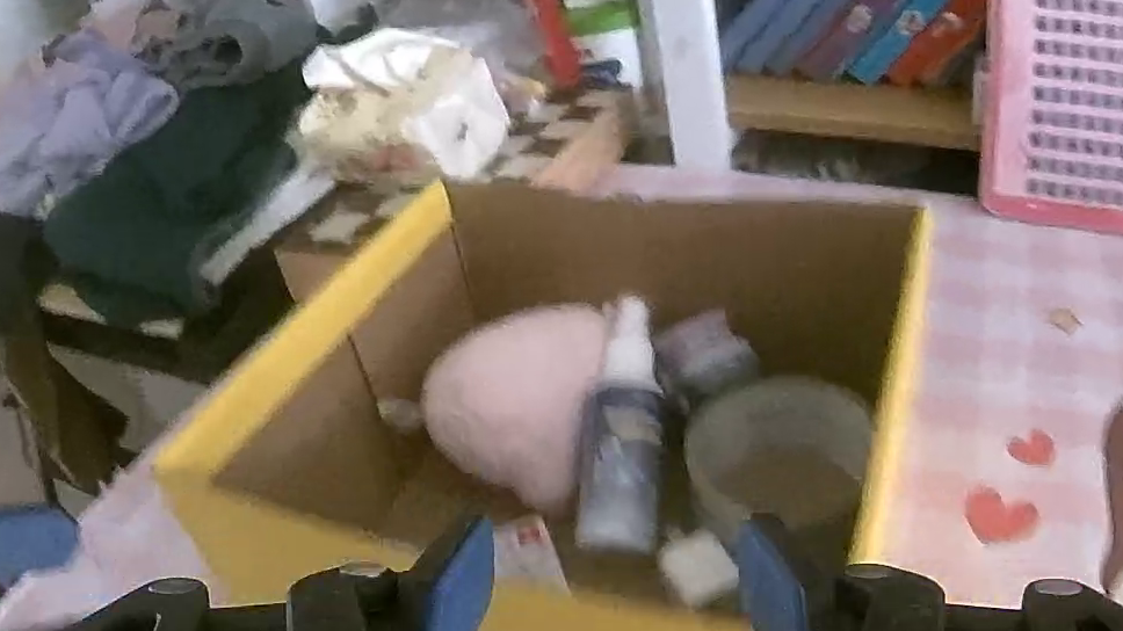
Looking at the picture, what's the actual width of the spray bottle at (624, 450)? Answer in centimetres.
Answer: 3.6
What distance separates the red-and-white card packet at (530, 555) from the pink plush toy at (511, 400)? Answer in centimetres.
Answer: 6.6
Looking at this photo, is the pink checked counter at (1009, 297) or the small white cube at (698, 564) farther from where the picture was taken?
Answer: pink checked counter
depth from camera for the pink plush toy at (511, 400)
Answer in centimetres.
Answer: 36.7
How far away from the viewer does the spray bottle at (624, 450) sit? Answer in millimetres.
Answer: 356
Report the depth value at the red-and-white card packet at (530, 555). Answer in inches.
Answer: 14.1
